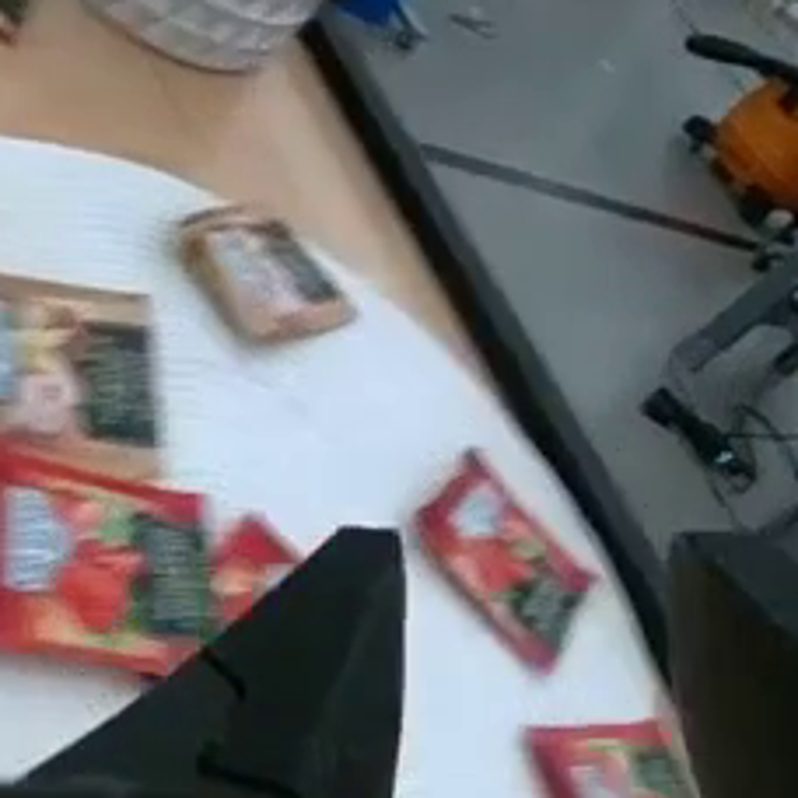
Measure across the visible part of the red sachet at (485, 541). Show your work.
Physical size ≈ 7.0 cm
Opposite edges: (440, 491), (565, 628)
Apparent size = √((565 − 440)² + (628 − 491)²) = 185 px
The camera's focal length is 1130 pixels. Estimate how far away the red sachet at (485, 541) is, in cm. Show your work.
Distance = focal length × physical size ÷ apparent size = 1130 × 7.0 ÷ 185 = 42.8 cm
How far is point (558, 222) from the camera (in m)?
2.894
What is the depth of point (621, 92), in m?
3.916
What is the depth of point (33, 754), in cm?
26.8
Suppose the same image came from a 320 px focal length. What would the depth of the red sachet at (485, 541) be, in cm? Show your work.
Distance = focal length × physical size ÷ apparent size = 320 × 7.0 ÷ 185 = 12.1 cm
